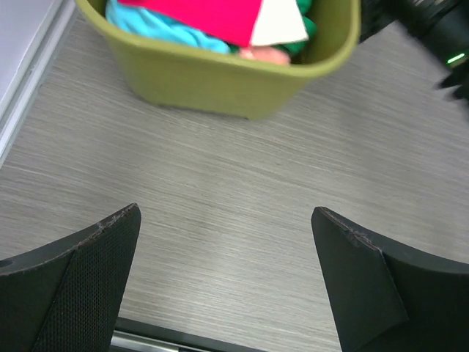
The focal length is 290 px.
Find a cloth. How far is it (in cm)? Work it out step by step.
Pixel: (141, 21)
Edge pixels: (105, 11), (229, 47)
Span in pixels = sqrt((229 - 105)^2 + (47 - 11)^2) = 129 px
Physical span ≈ 13.6 cm
Depth = focal length * physical span / span in pixels = 290 * 13.6 / 129 = 30.6 cm
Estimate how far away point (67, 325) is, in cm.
8.3
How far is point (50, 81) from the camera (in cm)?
38.1
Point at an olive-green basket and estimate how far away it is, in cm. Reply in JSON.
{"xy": [170, 73], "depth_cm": 29.6}
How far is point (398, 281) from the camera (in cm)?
7.6
